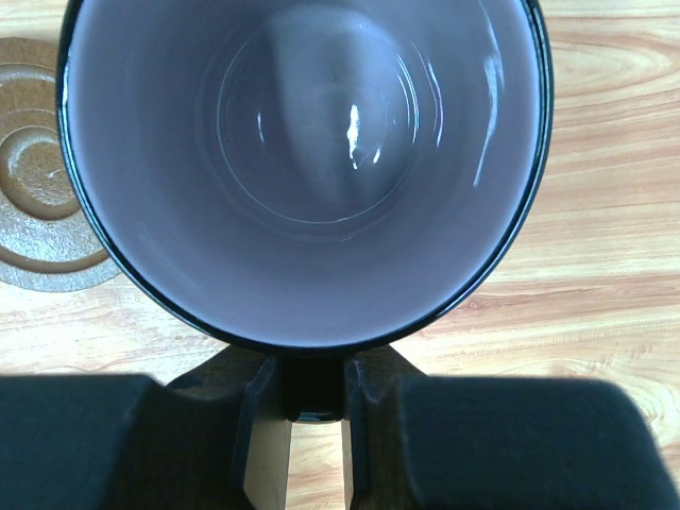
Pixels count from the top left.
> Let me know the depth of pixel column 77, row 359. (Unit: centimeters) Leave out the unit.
21.2
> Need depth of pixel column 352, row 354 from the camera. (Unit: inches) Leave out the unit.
3.6
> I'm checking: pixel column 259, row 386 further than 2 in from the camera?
yes
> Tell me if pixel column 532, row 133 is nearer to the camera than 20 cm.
yes
